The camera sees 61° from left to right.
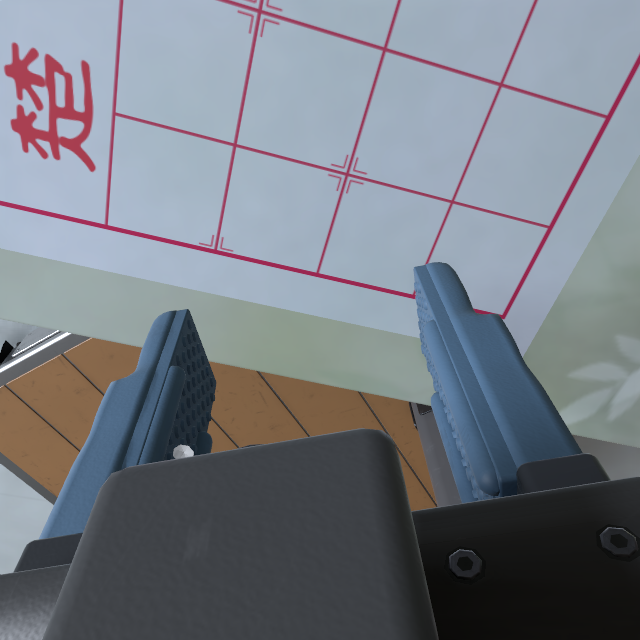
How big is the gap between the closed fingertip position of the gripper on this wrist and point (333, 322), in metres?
0.11

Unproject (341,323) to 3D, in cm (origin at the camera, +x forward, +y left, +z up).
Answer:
(27.0, -1.1, -0.2)

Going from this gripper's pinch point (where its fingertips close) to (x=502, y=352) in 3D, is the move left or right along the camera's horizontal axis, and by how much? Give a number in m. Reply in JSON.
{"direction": "right", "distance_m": 0.040}

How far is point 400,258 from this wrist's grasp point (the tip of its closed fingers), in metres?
0.11

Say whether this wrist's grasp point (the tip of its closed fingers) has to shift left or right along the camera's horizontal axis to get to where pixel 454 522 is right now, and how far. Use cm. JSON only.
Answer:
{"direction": "right", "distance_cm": 2.0}

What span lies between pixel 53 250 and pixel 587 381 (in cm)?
27.7

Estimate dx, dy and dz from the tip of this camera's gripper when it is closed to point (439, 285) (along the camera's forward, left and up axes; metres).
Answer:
(-0.022, -0.033, 0.011)

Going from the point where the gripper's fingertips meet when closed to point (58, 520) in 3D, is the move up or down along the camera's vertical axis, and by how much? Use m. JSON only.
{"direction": "down", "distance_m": 0.033}

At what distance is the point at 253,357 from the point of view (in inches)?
11.01

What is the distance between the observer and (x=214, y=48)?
203mm

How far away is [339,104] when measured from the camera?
21.5 cm

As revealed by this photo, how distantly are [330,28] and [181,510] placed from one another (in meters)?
0.20

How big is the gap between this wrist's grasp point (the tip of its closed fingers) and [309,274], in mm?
99

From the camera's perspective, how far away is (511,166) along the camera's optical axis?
9.06 inches

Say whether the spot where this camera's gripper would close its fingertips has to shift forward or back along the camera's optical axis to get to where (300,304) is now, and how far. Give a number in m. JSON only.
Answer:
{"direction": "forward", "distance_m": 0.105}

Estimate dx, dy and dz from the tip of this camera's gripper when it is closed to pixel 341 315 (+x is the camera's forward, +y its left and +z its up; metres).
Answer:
(0.109, -0.014, 0.004)

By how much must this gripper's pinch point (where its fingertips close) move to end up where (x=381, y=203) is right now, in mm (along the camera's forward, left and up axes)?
(79, -30, 53)

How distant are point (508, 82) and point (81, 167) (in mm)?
175

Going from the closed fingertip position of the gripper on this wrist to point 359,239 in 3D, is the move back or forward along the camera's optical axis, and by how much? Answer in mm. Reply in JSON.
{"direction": "forward", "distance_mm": 88}

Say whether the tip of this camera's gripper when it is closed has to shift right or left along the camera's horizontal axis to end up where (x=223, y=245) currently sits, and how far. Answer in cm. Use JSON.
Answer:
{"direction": "left", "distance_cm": 4.0}
